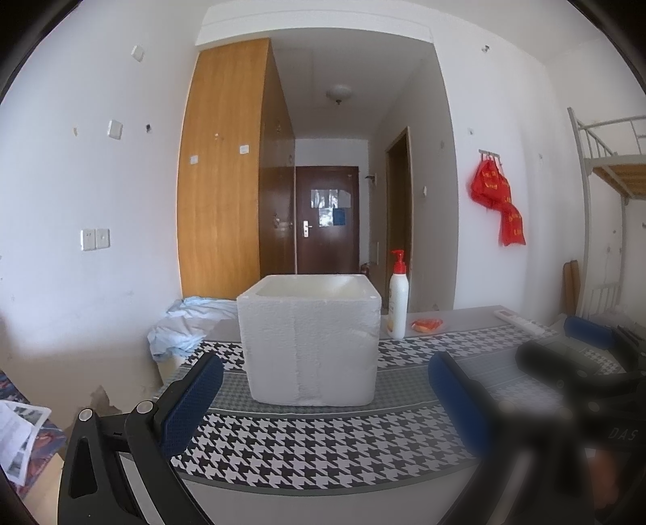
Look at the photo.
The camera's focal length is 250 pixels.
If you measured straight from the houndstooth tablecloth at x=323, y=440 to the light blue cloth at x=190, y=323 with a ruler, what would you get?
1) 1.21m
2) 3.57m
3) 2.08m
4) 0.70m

1

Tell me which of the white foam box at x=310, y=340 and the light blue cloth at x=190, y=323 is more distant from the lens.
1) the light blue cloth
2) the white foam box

1

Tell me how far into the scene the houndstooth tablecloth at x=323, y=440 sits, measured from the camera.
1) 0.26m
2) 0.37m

1

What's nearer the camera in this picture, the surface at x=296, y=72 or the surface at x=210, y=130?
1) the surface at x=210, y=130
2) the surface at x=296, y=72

1

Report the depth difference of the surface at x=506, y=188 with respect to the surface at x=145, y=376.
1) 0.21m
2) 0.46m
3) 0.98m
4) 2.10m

1

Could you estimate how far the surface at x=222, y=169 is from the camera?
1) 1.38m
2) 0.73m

1

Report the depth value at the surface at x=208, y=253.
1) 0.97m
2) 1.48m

2

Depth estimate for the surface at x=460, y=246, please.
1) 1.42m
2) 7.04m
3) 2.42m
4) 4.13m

1

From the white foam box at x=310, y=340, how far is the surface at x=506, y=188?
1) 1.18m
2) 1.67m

2

